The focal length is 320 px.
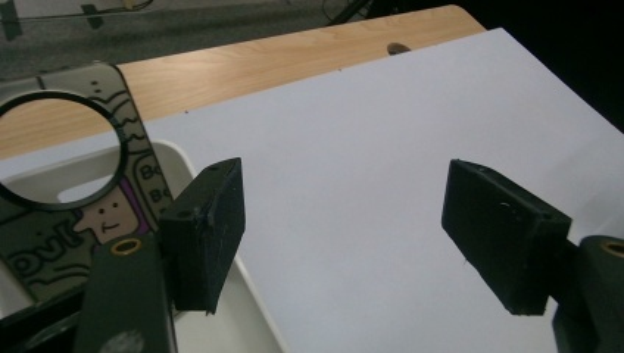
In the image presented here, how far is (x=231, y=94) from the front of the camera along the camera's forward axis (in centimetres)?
37.8

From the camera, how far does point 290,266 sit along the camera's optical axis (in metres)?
0.270

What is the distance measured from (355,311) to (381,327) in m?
0.025

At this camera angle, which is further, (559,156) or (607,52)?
(607,52)

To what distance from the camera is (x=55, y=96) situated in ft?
0.467

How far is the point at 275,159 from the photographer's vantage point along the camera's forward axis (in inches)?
12.69

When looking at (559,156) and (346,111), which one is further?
(559,156)

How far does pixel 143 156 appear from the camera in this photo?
17.5 cm

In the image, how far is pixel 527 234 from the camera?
7.0cm

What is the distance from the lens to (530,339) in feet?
0.958

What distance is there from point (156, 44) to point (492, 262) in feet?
4.957

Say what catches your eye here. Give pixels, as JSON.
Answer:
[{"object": "patterned board", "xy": [69, 199]}, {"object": "tub", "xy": [221, 309]}]

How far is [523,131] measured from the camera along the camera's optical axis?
0.453 metres

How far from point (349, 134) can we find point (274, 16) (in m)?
1.453

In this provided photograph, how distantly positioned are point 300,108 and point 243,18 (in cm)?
138.0

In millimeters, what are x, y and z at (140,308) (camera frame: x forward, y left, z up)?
(52, 28, -21)

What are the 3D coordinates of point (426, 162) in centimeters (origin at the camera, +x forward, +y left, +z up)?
(37.3, -13.3, 1.7)

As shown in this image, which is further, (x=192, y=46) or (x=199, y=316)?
(x=192, y=46)
